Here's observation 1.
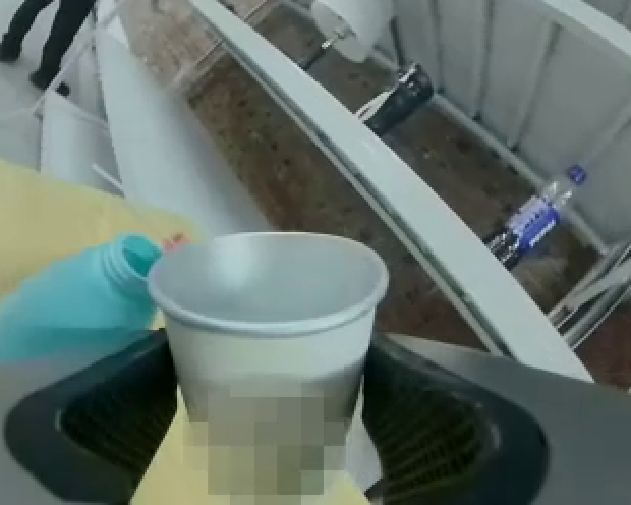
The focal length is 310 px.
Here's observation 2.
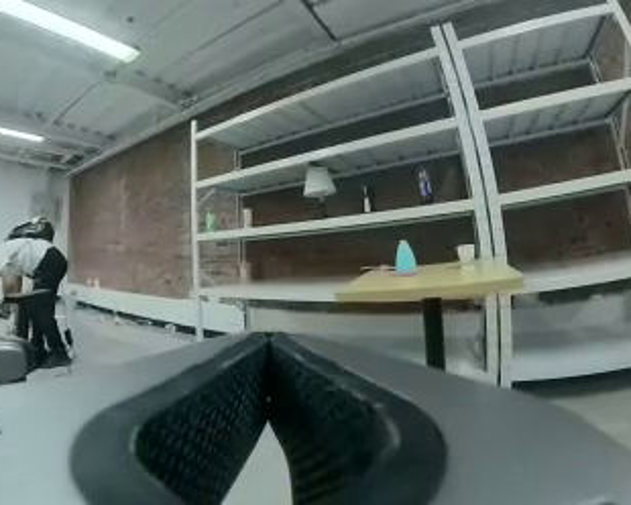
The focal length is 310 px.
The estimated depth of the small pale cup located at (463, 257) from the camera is 120.6 cm.
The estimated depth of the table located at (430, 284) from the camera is 101.5 cm.
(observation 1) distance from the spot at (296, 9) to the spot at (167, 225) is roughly 152.5 cm
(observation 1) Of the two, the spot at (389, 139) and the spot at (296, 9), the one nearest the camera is the spot at (389, 139).
